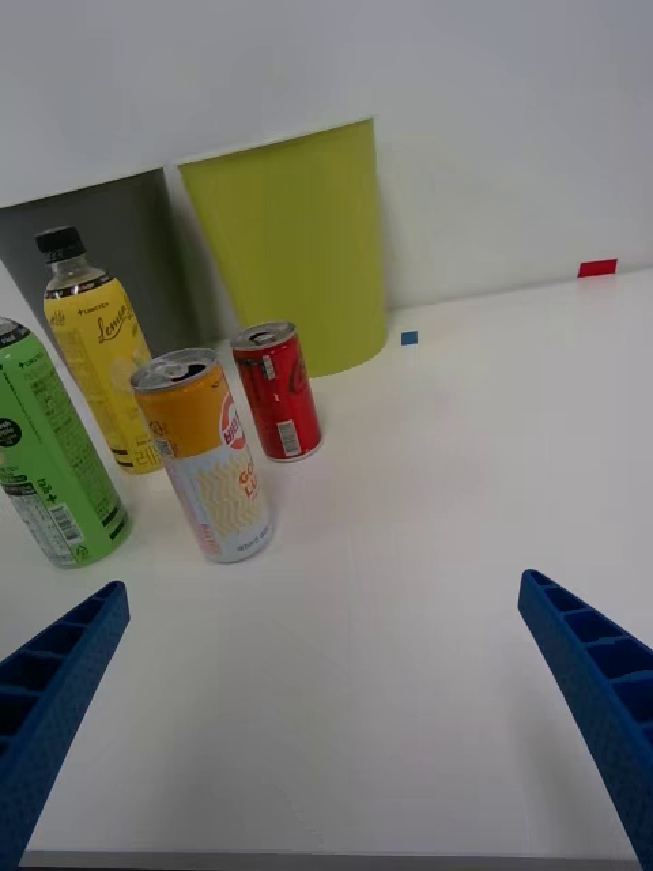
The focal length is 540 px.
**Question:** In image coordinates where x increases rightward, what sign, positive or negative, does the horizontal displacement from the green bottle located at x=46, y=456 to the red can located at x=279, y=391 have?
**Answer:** positive

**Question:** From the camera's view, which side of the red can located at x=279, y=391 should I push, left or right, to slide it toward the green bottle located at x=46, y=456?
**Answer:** right

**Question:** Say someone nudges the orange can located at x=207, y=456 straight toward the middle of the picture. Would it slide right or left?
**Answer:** right

